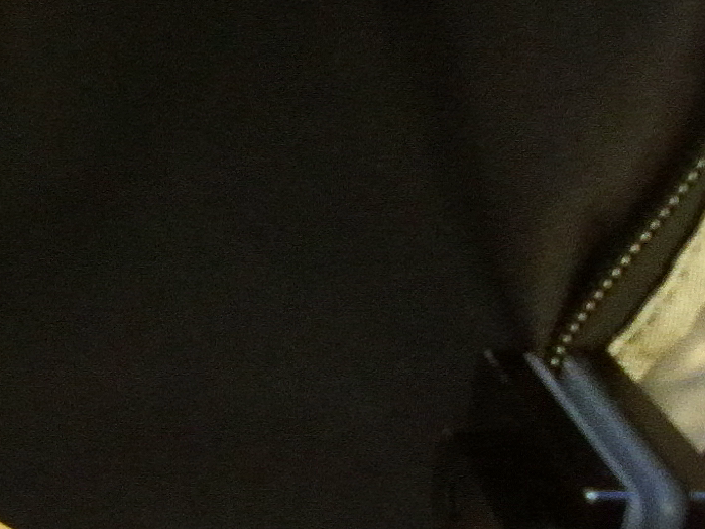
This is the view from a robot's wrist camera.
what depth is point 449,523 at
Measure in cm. 15.2 centimetres
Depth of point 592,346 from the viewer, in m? 0.162 metres
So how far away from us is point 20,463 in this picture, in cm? 27.5 centimetres
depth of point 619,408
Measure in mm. 146 millimetres
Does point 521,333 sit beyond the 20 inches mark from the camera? no
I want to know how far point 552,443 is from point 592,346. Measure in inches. 1.1 inches
